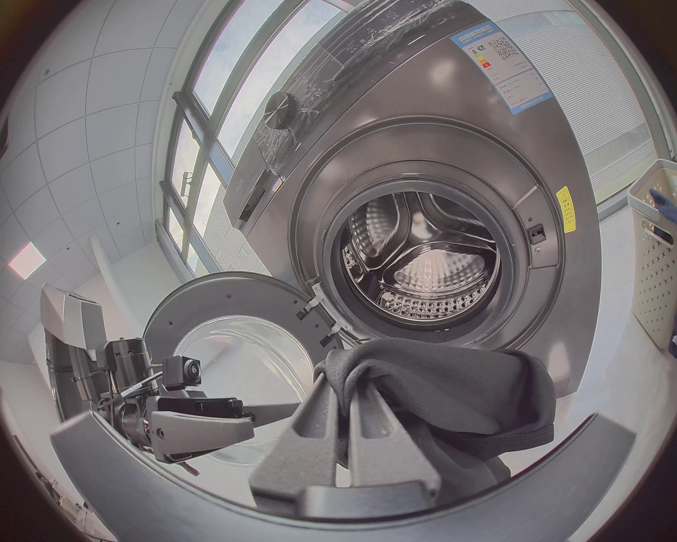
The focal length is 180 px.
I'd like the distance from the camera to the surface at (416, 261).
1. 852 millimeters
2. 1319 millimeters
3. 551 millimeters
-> 3
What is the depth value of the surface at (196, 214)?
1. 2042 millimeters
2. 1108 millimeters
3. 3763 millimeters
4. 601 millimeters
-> 1
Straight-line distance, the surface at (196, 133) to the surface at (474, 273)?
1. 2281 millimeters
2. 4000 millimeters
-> 1
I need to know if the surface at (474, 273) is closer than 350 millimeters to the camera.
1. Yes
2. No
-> 2
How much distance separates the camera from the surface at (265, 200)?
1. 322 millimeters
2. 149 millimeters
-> 1
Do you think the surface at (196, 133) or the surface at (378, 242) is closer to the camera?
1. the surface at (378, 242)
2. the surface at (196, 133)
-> 1
